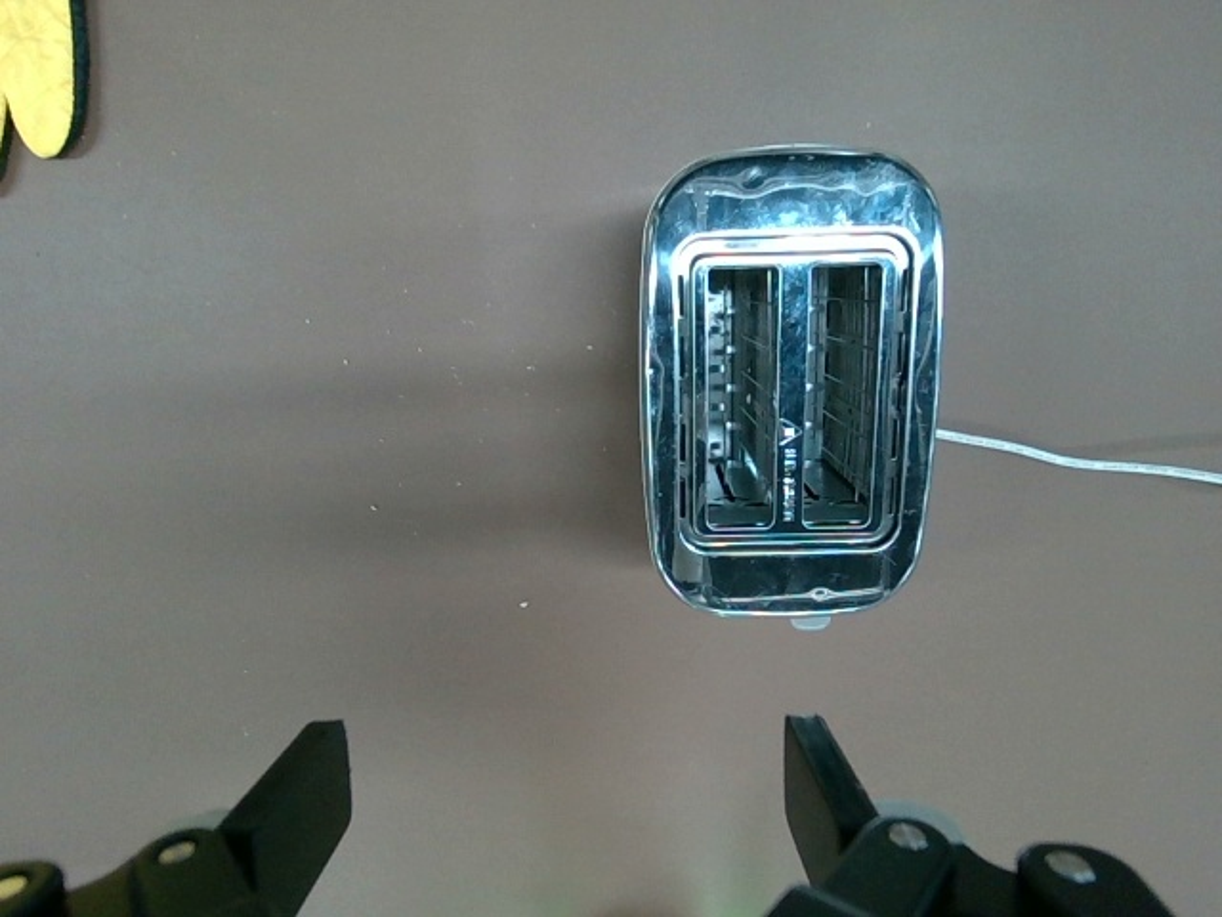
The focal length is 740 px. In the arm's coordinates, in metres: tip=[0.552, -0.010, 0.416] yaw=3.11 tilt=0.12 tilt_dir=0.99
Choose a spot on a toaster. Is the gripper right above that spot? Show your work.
Toaster: pixel (793, 459)
Where the gripper would land: (630, 418)
Error right in the picture ≈ 0.093 m
Error up in the picture ≈ 0.006 m, after correcting for the viewing angle (in raw pixels, the point is below the landing spot)
Picture right, in the arm's axes = (cos(yaw), sin(yaw)) = (cos(3.11), sin(3.11)) = (-1.000, 0.032)
Picture up, in the arm's axes = (-sin(yaw), cos(yaw)) = (-0.032, -1.000)
Move = error right × picture right + error up × picture up = 0.093 × (-1.000, 0.032) + 0.006 × (-0.032, -1.000) = (-0.093, -0.003) m
New position = tip + move = (0.552, -0.010) + (-0.093, -0.003) = (0.459, -0.013) m
Length of the move = √((-0.093)² + (-0.003)²) = 0.093 m
Lined up (within 0.02 m)? 0.093 ≥ 0.02, so no
